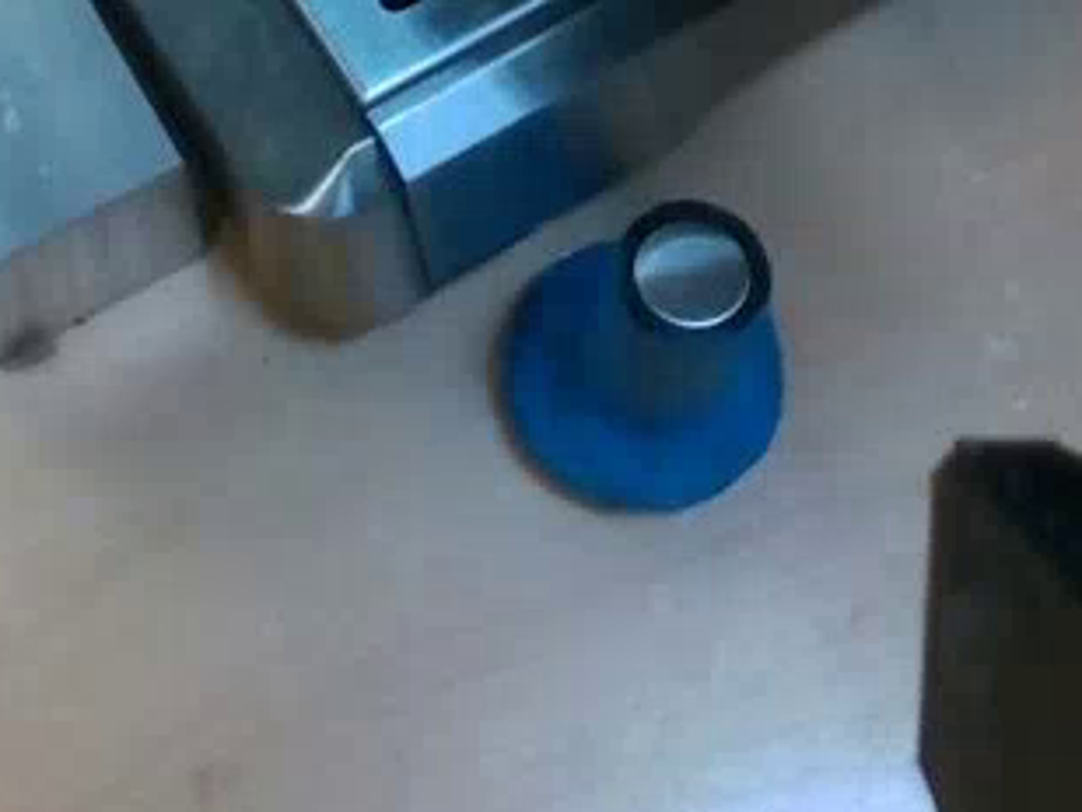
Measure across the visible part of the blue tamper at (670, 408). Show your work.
Physical size: about 5.0 cm
Opposite edges: (585, 248), (717, 495)
Size in pixels = sqrt((717 - 585)^2 + (495 - 248)^2) = 280 px
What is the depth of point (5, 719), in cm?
38.0
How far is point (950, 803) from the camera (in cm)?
11.7
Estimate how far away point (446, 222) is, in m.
0.373
